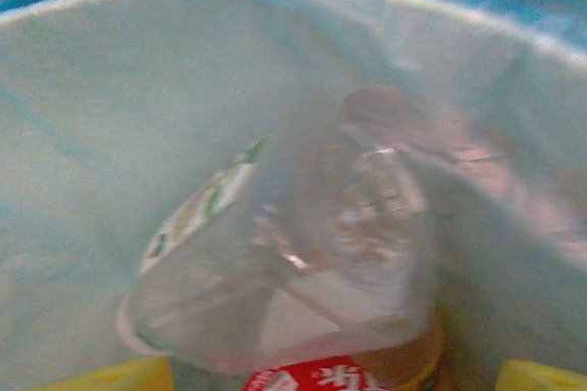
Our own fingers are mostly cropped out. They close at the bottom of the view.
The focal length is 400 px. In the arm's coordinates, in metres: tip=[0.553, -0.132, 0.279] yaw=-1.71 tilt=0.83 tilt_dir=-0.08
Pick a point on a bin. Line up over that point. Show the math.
Bin: pixel (81, 142)
Spot straight below the gripper: (341, 380)
Gap right in the image ≈ -0.073 m
Gap up in the image ≈ 0.065 m
Image right, in the arm's axes = (cos(yaw), sin(yaw)) = (cos(-1.71), sin(-1.71)) = (-0.139, -0.990)
Image up, in the arm's axes = (-sin(yaw), cos(yaw)) = (0.990, -0.139)
Move = gap right × image right + gap up × image up = -0.073 × (-0.139, -0.990) + 0.065 × (0.990, -0.139) = (0.074, 0.063) m
Target = tip + move = (0.553, -0.132) + (0.074, 0.063) = (0.627, -0.069) m
Length of the move = √(0.074² + 0.063²) = 0.097 m
Lined up already (within 0.02 m)? 0.097 ≥ 0.02, so no
